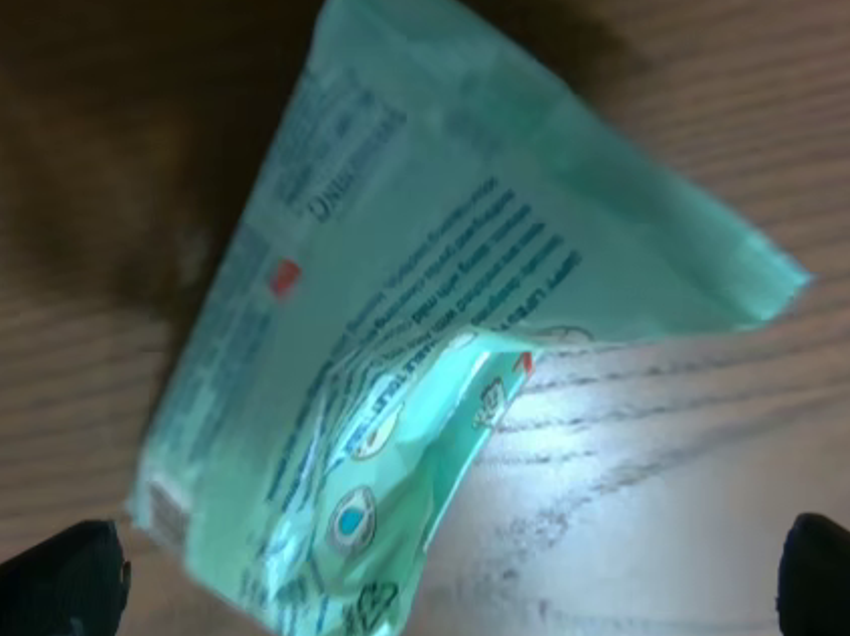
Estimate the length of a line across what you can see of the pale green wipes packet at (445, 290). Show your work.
True size ≈ 9.7 cm
Endpoints: (215, 591), (585, 109)
Size in the image = √((585 − 215)² + (591 − 109)²) = 608 px
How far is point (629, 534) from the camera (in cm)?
16.1
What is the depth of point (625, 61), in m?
0.118
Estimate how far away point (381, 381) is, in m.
0.099
